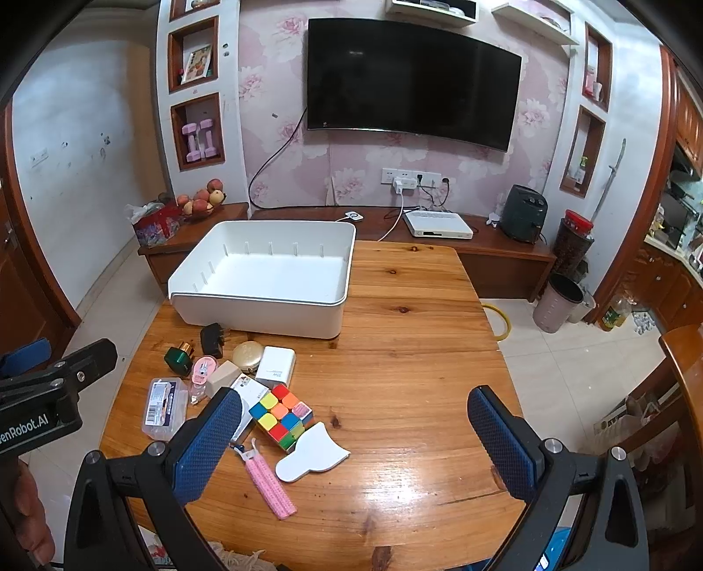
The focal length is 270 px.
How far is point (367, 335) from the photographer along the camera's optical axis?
0.43 meters

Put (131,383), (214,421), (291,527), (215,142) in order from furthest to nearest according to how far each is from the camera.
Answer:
1. (215,142)
2. (131,383)
3. (291,527)
4. (214,421)

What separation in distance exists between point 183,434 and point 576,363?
1.72 metres

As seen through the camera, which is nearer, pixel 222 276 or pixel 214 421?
pixel 214 421

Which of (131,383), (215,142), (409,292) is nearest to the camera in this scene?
(131,383)

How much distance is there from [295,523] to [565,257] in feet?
5.74

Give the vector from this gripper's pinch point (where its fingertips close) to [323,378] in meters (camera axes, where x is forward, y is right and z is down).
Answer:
(0.240, -0.047, 0.059)

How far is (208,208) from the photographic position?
1059mm

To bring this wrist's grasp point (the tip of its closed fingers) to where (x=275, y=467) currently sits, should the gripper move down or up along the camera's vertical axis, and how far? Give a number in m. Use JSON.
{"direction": "down", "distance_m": 0.141}

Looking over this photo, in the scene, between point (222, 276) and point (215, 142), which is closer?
point (222, 276)

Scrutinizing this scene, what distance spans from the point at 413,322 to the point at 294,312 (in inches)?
7.95

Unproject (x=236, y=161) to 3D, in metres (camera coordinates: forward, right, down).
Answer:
(1.098, -0.588, -0.730)

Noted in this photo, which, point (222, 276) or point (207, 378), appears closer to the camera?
point (207, 378)

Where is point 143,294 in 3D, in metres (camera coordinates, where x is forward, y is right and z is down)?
(1.393, -1.412, -0.101)

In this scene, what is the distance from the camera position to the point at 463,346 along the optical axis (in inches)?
16.53

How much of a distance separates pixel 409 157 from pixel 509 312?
1.03 meters

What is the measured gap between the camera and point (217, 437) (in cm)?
7.9

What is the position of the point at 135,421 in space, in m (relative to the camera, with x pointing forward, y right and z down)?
(0.279, -0.330, 0.167)

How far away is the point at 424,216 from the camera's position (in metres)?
1.29

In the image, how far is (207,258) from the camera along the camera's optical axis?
494 millimetres

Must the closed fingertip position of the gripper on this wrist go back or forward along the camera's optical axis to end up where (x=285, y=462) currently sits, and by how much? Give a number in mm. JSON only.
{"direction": "forward", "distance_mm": 136}

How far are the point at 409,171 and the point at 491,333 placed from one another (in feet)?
3.75

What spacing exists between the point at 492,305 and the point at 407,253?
107.1 centimetres

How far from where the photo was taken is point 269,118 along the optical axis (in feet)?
3.41

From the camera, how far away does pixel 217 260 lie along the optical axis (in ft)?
1.75

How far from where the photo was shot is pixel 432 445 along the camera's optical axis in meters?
0.30

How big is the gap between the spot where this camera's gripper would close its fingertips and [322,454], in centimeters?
19.7
